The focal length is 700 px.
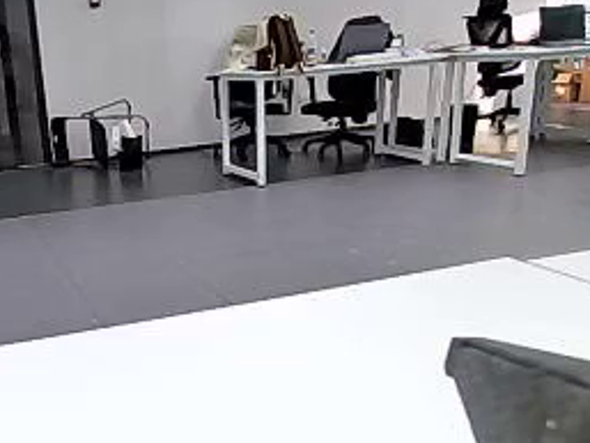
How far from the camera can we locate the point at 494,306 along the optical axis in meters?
0.523

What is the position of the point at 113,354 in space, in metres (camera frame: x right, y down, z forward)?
(-0.112, 0.083, 0.422)

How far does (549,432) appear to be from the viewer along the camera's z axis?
0.267 ft

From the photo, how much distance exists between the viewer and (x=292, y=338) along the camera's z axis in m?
0.456

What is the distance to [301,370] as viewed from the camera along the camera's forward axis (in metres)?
0.410

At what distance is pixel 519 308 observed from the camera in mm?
520

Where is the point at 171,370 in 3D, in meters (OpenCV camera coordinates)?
(-0.071, 0.088, 0.403)

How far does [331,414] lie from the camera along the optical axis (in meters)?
0.359

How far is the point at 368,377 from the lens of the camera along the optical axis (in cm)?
40.3

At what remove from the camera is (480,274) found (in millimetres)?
594

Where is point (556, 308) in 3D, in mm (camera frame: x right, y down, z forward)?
(170, 61, 522)

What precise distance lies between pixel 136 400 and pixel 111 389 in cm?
2.2

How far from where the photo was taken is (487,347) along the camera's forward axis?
0.306 ft
